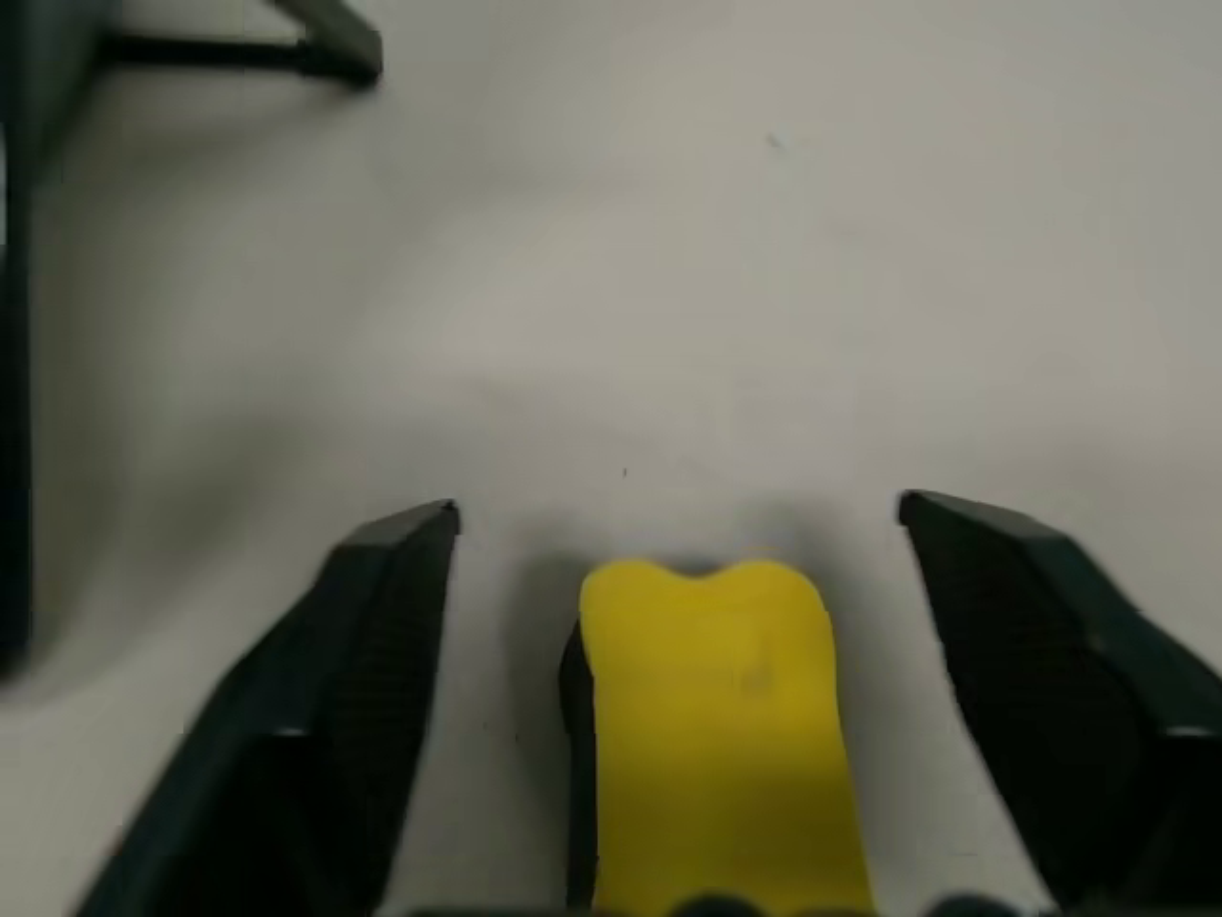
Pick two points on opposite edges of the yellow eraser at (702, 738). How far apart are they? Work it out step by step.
True span ≈ 3.6 cm
Endpoints: (572, 744), (842, 733)
Span in pixels = √((842 − 572)² + (744 − 733)²) = 270 px
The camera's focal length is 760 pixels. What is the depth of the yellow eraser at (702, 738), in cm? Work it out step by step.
Depth = focal length × true span ÷ span in pixels = 760 × 3.6 ÷ 270 = 10.1 cm
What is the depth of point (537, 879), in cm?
10.5
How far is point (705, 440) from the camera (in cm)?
14.3
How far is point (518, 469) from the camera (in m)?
0.14
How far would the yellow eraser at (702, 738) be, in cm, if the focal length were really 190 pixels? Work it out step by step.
Depth = focal length × true span ÷ span in pixels = 190 × 3.6 ÷ 270 = 2.5 cm
